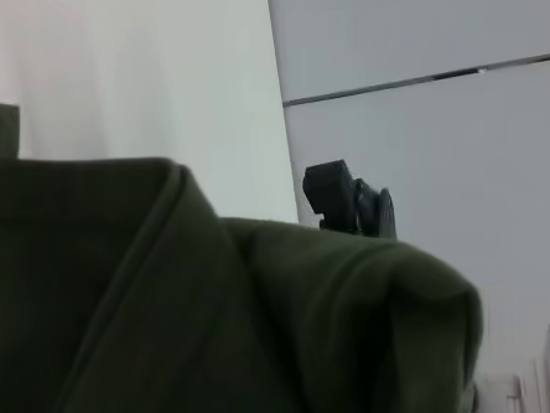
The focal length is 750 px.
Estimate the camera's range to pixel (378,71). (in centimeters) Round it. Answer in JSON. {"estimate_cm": 75}
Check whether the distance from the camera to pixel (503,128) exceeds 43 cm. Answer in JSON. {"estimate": true}
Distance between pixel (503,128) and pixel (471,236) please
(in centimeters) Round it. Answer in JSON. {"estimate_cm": 11}
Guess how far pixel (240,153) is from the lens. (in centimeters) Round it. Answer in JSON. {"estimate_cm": 66}
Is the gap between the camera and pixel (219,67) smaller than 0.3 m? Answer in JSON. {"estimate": false}
